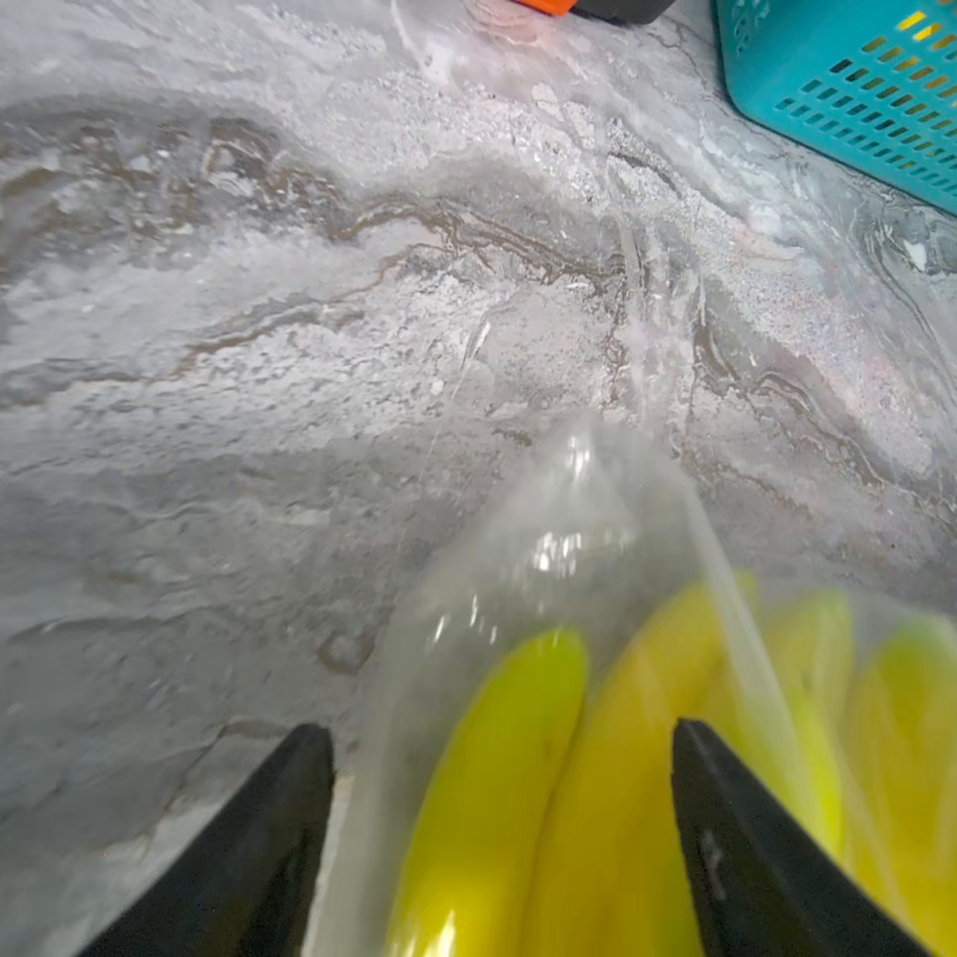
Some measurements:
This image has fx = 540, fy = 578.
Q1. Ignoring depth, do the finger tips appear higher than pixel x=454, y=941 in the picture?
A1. Yes.

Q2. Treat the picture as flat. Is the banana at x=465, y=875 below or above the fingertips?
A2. Below.

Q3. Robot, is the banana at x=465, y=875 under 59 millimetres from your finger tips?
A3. Yes.

